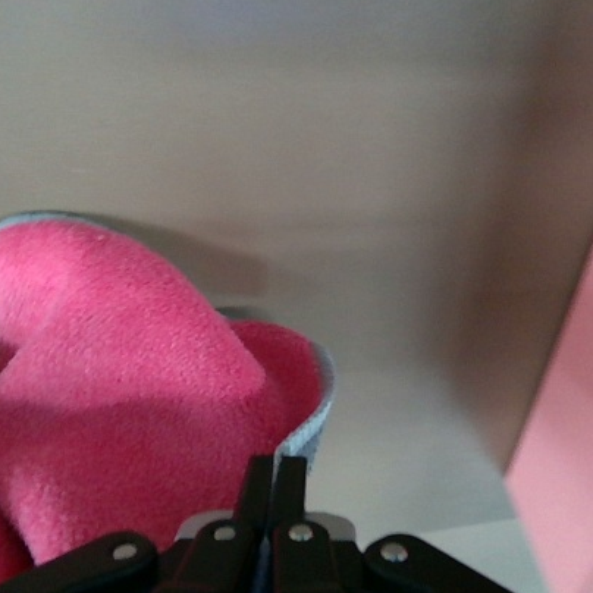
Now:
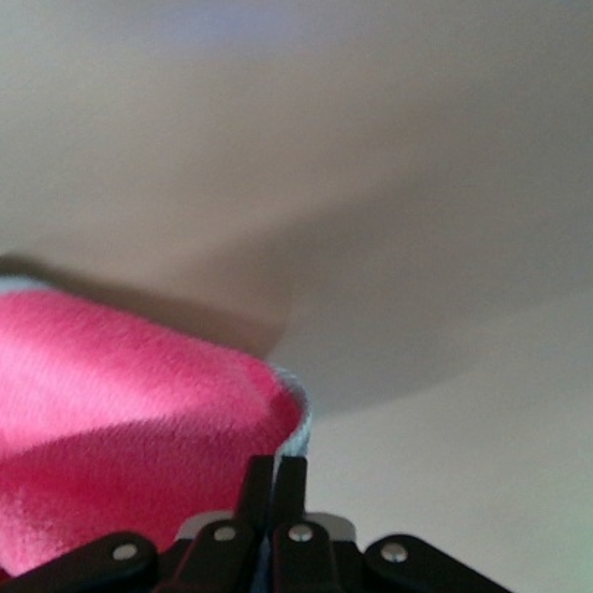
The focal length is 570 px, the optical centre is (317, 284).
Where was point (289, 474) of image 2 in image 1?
on the gripper
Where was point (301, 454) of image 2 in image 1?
on the gripper
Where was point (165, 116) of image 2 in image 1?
out of view
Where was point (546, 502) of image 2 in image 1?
hidden
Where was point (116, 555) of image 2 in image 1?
on the gripper
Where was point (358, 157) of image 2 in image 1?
out of view
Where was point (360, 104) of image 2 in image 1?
out of view
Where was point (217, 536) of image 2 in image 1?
on the gripper
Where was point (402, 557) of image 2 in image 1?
on the gripper
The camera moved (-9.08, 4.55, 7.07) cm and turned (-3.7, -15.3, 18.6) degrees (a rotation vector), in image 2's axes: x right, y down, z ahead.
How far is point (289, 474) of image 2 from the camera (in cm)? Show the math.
Same point in image 1: it moves with the camera, so can't triangulate
Estimated depth ≈ 14.5 cm
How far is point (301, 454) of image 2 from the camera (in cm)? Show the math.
Same point in image 1: it moves with the camera, so can't triangulate
Estimated depth ≈ 16.6 cm
